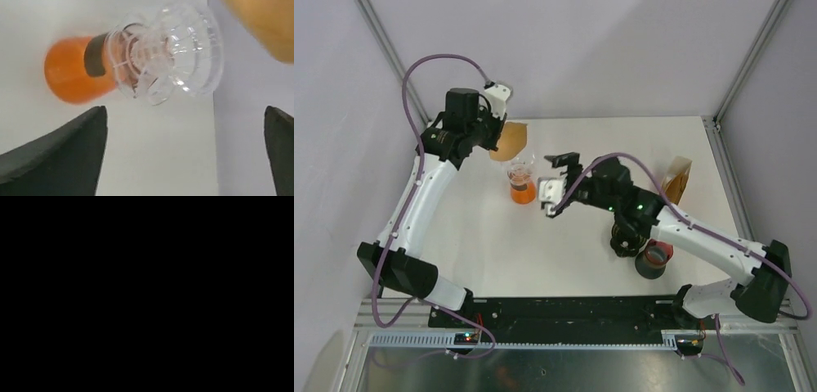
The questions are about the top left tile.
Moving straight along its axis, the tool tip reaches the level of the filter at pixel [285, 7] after 0.113 m.
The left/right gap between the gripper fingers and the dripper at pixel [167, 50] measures 0.018 m to the left.
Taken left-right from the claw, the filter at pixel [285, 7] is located 0.074 m to the right.
